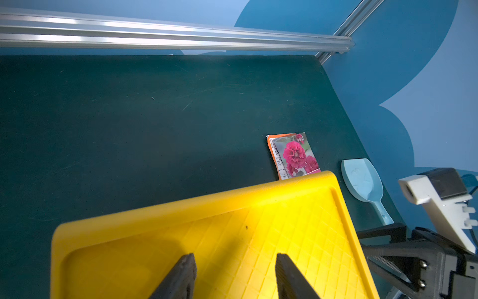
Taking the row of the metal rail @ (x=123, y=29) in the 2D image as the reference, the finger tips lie below it.
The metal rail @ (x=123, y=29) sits 36.2 cm from the gripper's fingertips.
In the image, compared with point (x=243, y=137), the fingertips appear lower.
